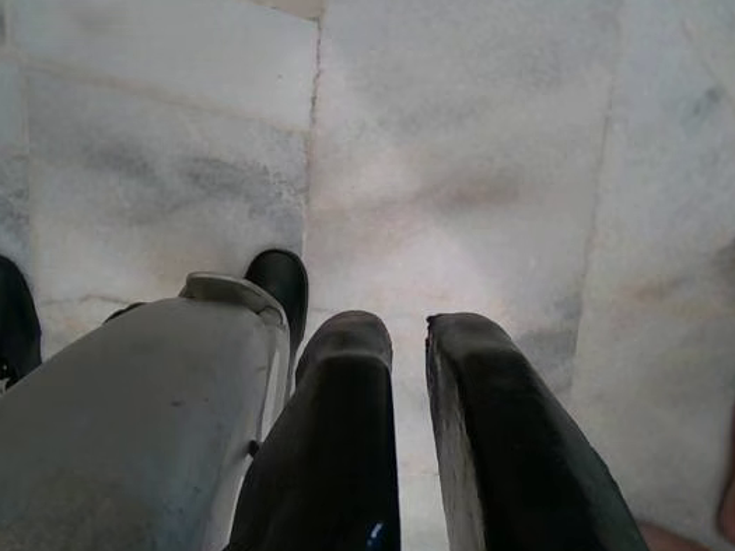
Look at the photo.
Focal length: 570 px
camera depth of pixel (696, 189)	653 millimeters
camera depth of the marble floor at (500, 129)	627 millimeters
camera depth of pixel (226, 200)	616 millimeters
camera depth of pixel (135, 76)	596 millimeters
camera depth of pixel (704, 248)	662 millimeters
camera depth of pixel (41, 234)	608 millimeters
